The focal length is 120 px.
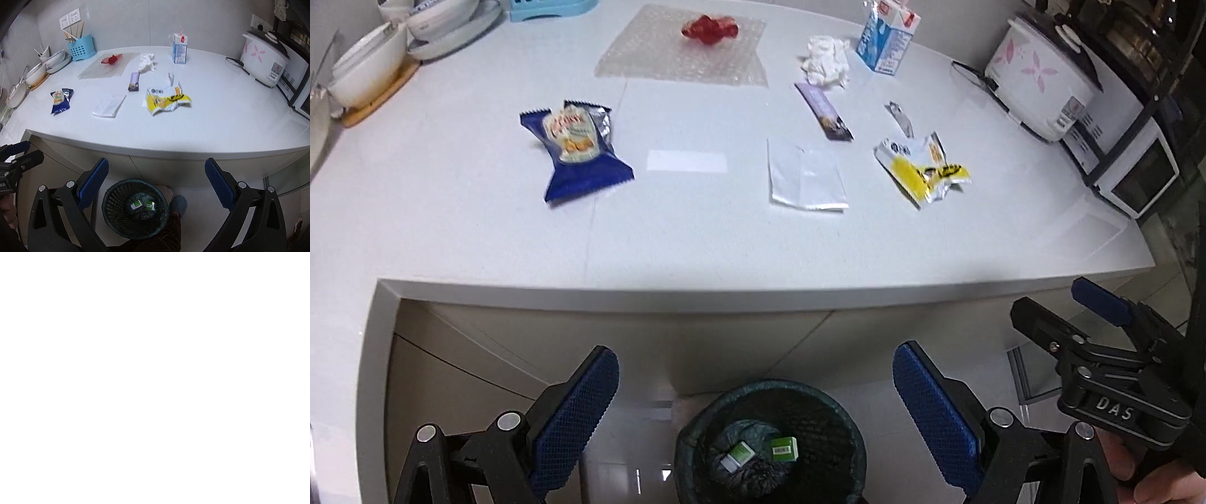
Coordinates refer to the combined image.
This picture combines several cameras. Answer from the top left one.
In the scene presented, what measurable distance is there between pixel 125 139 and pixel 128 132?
15 mm

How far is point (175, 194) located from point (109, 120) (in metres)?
0.868

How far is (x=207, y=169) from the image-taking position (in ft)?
0.335

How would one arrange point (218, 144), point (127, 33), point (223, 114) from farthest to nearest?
point (127, 33), point (223, 114), point (218, 144)

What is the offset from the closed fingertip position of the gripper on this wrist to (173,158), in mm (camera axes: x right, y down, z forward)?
(29, 24, 90)

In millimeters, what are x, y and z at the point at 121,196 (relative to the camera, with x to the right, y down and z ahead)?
(-187, 365, 527)

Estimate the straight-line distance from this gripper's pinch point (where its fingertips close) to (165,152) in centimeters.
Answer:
7.7

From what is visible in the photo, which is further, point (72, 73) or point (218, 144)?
point (72, 73)

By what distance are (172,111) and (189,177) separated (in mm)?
331

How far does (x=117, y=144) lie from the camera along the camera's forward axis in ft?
0.680

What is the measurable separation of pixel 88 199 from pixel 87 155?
34.7 centimetres

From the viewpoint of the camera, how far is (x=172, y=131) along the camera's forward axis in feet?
0.729

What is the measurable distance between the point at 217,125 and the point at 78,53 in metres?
0.719

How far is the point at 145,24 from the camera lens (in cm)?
41.4

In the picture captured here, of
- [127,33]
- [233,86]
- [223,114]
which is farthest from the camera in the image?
[127,33]

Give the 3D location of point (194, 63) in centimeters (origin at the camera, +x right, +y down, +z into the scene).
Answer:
(13.9, -23.9, 39.6)

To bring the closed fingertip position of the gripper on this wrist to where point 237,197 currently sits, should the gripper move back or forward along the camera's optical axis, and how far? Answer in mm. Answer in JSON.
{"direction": "back", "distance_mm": 74}

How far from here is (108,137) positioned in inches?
8.43

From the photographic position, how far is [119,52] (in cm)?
48.5

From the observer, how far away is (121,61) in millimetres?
401

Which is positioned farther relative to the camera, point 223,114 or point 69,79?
point 69,79

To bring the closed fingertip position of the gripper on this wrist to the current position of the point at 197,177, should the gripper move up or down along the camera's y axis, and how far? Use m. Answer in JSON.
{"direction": "down", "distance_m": 0.182}

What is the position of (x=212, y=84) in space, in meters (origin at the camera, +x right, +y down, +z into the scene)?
(0.164, -0.125, 0.316)

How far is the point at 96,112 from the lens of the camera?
9.89 inches

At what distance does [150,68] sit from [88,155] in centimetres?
35.5

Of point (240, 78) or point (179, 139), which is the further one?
point (240, 78)

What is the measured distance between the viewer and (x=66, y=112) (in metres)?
0.256
